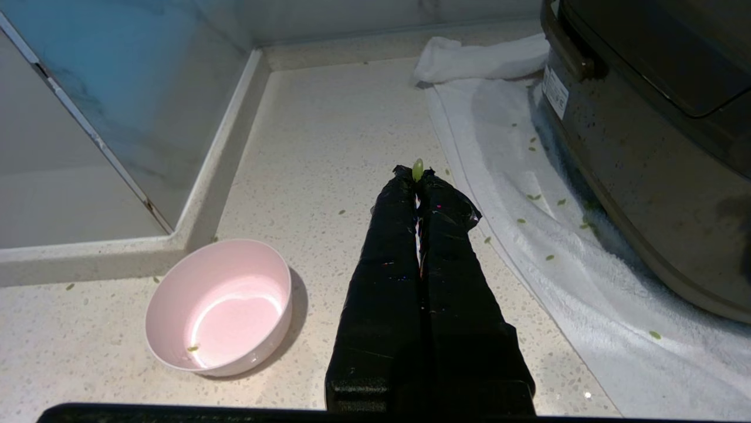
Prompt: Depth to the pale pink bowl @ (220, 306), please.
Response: about 350 millimetres

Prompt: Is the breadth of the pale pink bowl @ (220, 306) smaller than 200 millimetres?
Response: yes

